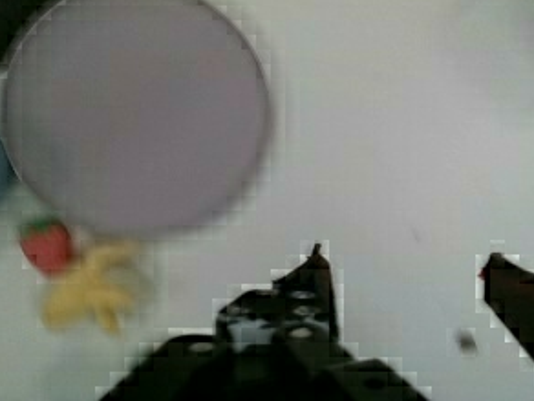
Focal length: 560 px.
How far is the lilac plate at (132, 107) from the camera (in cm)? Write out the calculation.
Real size: about 24.6 cm
Opposite edges: (2, 95), (271, 122)
Size in pixels = sqrt((271 - 2)^2 + (122 - 95)^2) = 270 px
Depth = focal length * real size / size in pixels = 560 * 24.6 / 270 = 51.0 cm
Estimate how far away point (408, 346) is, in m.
0.54
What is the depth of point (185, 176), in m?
0.53
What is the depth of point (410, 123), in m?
0.55
